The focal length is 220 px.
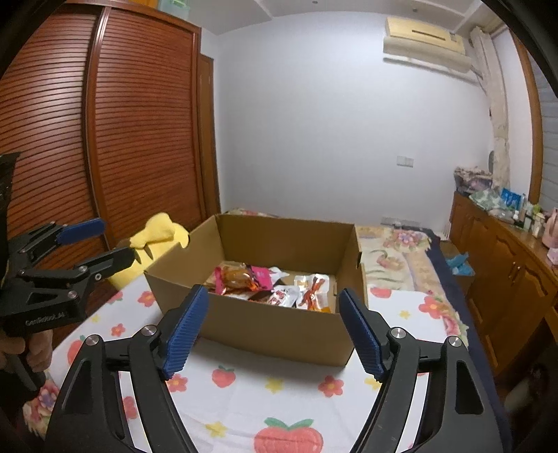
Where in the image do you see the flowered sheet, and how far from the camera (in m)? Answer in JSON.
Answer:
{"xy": [244, 401], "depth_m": 0.209}

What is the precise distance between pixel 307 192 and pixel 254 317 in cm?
197.4

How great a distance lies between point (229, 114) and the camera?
6.716 feet

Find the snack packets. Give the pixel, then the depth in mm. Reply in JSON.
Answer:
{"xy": [265, 282], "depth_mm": 400}

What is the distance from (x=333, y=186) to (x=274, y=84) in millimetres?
1188

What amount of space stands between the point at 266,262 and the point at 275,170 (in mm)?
1798

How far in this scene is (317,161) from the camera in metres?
1.949

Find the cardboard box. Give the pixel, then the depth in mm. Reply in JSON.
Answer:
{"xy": [279, 331], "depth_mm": 237}

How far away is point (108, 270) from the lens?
0.117m

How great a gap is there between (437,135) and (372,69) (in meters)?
0.847

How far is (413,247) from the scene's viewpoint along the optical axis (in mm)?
1072

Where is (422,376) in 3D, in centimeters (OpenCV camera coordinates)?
(21.7, 21.3, 20.0)

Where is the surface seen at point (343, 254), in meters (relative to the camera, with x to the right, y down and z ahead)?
(0.143, 0.050, 0.422)

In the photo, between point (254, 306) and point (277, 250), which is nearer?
point (254, 306)

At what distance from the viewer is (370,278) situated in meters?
0.868

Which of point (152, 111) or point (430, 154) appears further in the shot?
point (430, 154)

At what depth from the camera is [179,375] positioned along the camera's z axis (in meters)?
0.237

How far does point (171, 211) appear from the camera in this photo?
109.3 centimetres

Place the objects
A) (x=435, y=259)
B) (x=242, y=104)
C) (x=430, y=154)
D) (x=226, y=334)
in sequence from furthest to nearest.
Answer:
(x=242, y=104), (x=430, y=154), (x=435, y=259), (x=226, y=334)

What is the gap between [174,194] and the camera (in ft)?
3.619
